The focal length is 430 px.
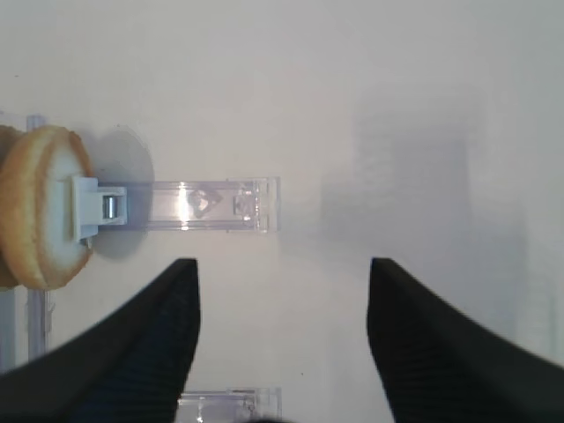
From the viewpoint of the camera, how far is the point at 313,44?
29.6 centimetres

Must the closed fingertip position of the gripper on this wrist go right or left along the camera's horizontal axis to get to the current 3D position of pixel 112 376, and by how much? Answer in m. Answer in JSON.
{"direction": "left", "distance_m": 0.025}

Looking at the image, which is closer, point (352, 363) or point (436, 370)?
point (436, 370)

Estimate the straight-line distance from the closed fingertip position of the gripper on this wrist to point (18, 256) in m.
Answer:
0.163

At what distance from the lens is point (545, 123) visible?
0.292 meters

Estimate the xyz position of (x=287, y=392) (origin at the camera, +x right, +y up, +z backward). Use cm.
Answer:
(0.2, -13.7, -30.4)

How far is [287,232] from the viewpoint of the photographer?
11.81 inches

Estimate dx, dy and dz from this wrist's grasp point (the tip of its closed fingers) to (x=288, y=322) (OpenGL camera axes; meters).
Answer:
(0.003, -0.063, -0.180)

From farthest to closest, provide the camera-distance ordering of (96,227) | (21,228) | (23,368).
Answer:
1. (96,227)
2. (21,228)
3. (23,368)

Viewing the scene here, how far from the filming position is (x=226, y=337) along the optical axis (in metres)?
0.304

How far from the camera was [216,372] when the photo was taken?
0.305 meters

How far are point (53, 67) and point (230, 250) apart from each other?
0.180m

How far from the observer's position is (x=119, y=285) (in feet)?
1.004

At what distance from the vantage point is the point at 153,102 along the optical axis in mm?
302

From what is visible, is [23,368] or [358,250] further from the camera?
[358,250]

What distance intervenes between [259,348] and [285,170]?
0.126 meters

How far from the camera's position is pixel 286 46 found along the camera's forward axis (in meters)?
0.297

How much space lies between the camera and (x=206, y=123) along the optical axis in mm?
300

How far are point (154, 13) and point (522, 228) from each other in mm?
292

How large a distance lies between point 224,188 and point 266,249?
52 mm

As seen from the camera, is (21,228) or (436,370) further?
(21,228)

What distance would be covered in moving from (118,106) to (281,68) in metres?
0.117

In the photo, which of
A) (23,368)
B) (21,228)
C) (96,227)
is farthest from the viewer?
(96,227)

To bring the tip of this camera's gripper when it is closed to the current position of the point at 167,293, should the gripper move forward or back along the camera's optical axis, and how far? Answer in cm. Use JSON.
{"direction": "back", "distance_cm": 2.7}

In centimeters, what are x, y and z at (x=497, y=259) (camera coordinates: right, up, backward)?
(14.5, -4.2, -29.6)

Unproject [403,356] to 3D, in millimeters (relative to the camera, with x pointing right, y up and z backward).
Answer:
(25, -34, -93)

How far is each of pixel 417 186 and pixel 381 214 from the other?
3.1 centimetres
